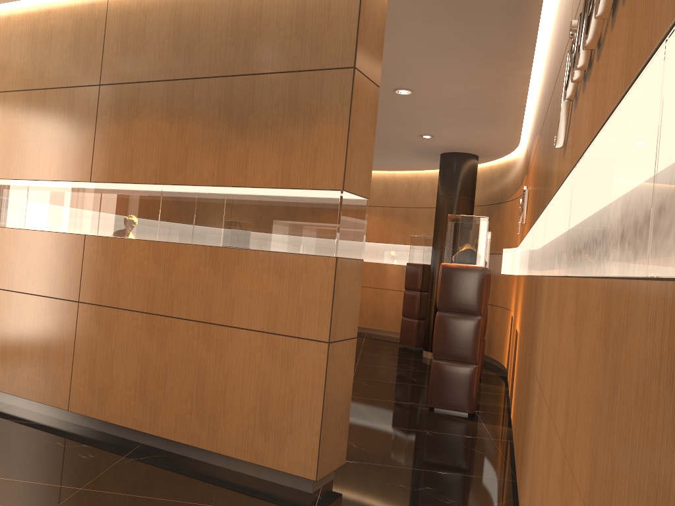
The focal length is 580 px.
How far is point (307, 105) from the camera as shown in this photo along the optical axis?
365 centimetres

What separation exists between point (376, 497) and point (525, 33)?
11.6 feet

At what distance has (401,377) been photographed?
7.51 metres

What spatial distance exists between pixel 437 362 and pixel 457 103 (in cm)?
290

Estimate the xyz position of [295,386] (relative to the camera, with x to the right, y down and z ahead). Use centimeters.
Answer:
(-26, 82, 359)

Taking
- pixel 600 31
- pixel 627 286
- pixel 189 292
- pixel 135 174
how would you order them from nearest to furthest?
pixel 627 286 → pixel 600 31 → pixel 189 292 → pixel 135 174

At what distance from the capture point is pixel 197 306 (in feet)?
13.0

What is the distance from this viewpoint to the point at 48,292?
460 centimetres

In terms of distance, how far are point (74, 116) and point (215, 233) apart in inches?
66.0

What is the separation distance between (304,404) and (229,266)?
102 cm

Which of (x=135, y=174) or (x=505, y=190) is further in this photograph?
(x=505, y=190)

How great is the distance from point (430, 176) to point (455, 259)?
565 centimetres

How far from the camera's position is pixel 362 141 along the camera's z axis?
3.70 meters

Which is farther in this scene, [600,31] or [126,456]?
[126,456]

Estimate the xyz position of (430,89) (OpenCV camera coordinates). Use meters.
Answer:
(0.98, -1.72, 6.17)

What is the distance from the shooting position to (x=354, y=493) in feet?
11.9

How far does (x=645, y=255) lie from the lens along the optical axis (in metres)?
0.99

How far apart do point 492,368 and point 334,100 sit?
6.43 meters

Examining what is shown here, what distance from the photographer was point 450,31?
4620mm

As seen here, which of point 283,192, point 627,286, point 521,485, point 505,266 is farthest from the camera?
point 505,266

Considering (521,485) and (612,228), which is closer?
(612,228)

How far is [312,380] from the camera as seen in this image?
139 inches

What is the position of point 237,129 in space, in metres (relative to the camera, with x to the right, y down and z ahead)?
(-0.66, -0.82, 3.88)
